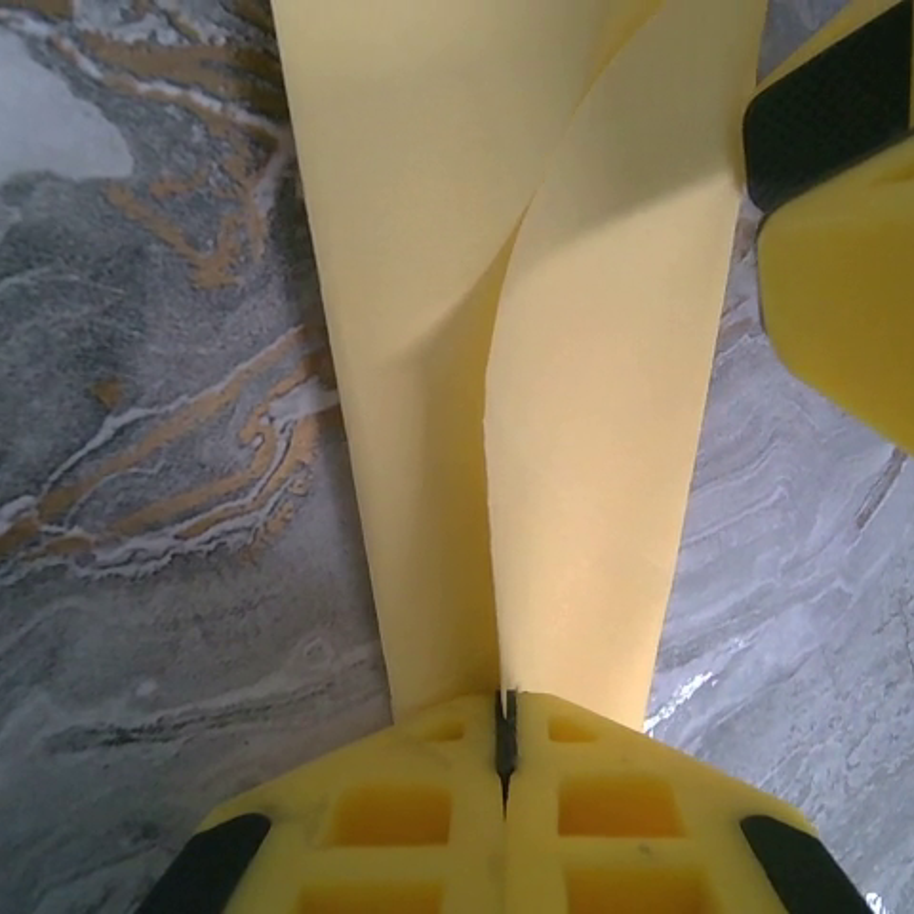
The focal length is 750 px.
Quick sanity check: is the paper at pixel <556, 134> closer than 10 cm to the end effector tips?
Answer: Yep.
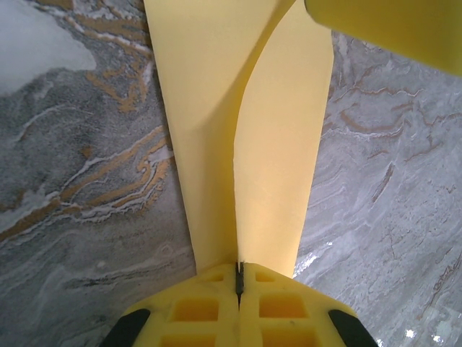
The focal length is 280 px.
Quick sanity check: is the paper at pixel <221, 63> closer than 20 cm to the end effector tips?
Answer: Yep.
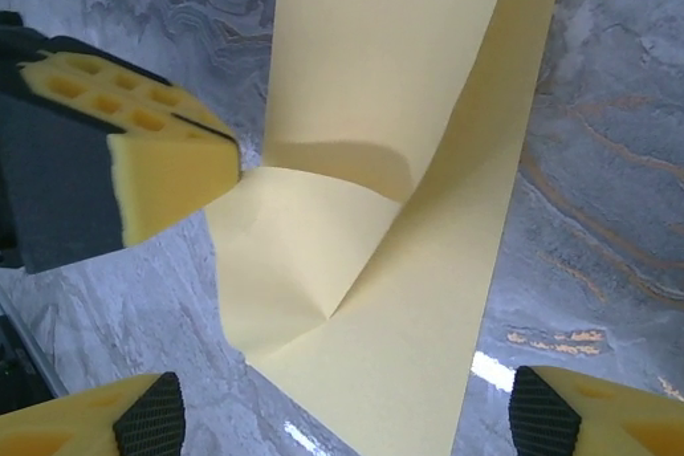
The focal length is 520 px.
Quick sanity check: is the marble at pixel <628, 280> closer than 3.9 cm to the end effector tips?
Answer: Nope.
